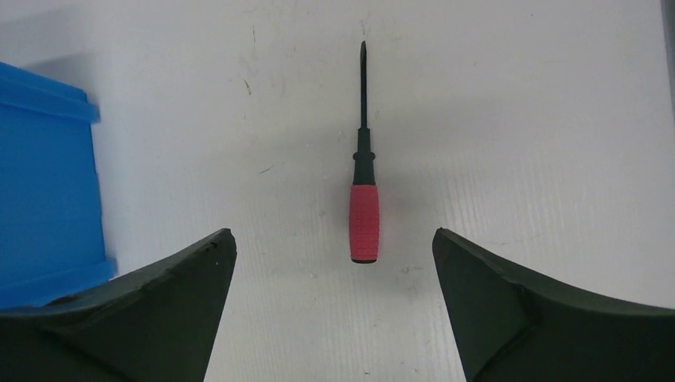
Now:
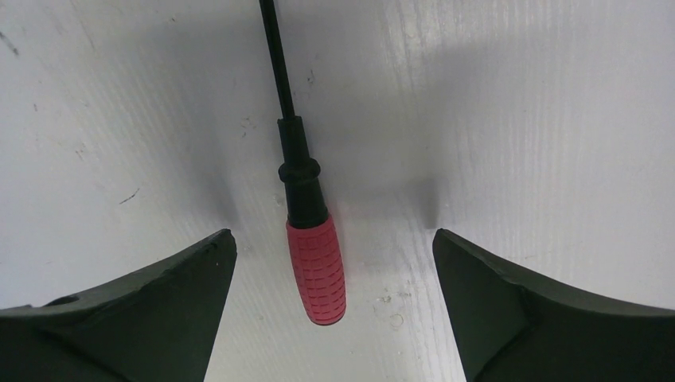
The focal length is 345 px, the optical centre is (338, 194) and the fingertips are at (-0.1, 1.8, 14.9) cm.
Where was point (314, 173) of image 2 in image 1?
[371, 157]
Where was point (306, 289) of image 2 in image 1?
[354, 226]
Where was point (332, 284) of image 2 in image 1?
[371, 227]
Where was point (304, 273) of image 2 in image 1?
[355, 213]
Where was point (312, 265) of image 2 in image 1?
[361, 209]
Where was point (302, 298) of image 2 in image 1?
[350, 235]
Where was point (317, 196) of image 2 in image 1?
[371, 170]
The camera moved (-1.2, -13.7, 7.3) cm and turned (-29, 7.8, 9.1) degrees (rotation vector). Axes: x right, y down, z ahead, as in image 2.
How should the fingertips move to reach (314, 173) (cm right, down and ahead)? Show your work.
Match in image 1: (371, 157)
Lens distortion: small
Without the rotation = (371, 157) rotated by (29, -7.8, -9.1) degrees = (301, -50)
Disparity in y = -50 - 173 = -223 px
Pixels from centre = -50 - 194 = -244 px
Depth = (focal length · move down - pixels from centre · move ahead) / disparity = (345 · (-13.7) - (-244) · 7.3) / (-223) = (-4726.5 - (-1781.2)) / (-223) = -2945.3 / (-223) = 13.2 cm
Right of the camera = (x - centre x) · depth / focal length = (314 - 338) · 13.2 / 345 = -0.9 cm
Down from the camera = (y - centre y) · depth / focal length = (173 - 194) · 13.2 / 345 = -0.8 cm
From the fingertips = (right, down, depth) - fingertips = (-0.9, -0.8, 13.2) - (-0.1, 1.8, 14.9) = (-0.8, -2.6, -1.7) cm
Between the fingers? no
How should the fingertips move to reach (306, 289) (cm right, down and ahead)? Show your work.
Match in image 1: (354, 226)
Lens distortion: small
Without the rotation = (354, 226) rotated by (29, -7.8, -9.1) degrees = (296, 44)
Disparity in y = 44 - 289 = -245 px
Pixels from centre = 44 - 194 = -150 px
Depth = (focal length · move down - pixels from centre · move ahead) / disparity = (345 · (-13.7) - (-150) · 7.3) / (-245) = (-4726.5 - (-1095)) / (-245) = -3631.5 / (-245) = 14.8 cm
Right of the camera = (x - centre x) · depth / focal length = (306 - 338) · 14.8 / 345 = -1.4 cm
Down from the camera = (y - centre y) · depth / focal length = (289 - 194) · 14.8 / 345 = 4.1 cm
From the fingertips = (right, down, depth) - fingertips = (-1.4, 4.1, 14.8) - (-0.1, 1.8, 14.9) = (-1.3, 2.3, -0.1) cm
Between the fingers? maybe
